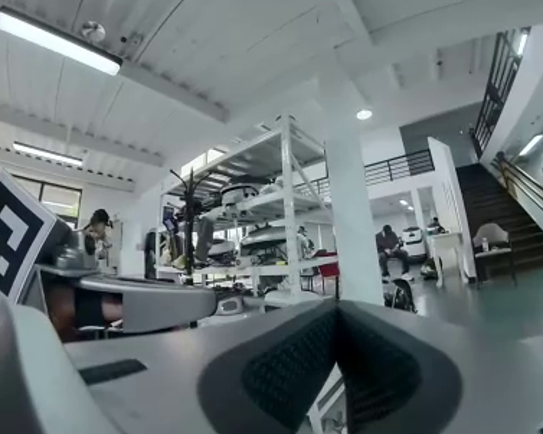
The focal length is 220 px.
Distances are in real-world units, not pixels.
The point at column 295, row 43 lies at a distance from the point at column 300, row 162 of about 1.01 m.
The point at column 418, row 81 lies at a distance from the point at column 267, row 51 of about 5.55 m.
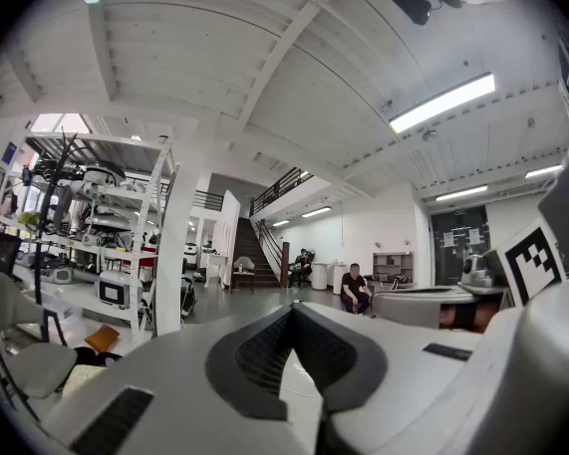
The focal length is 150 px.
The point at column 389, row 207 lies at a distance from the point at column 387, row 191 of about 0.37 m.
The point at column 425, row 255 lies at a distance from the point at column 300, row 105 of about 3.53 m.
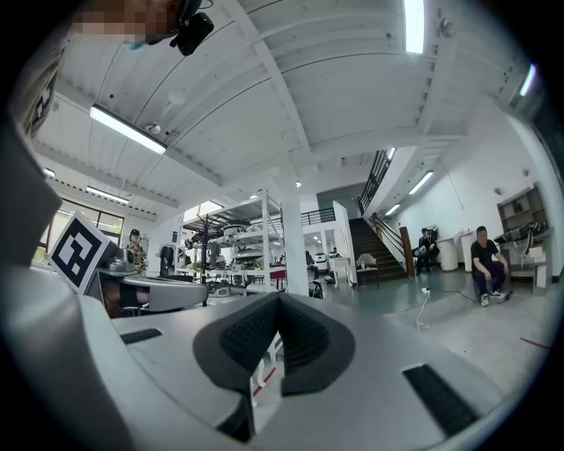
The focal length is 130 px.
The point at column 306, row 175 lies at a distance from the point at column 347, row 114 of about 5.85 m.
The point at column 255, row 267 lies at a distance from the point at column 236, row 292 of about 0.51 m.
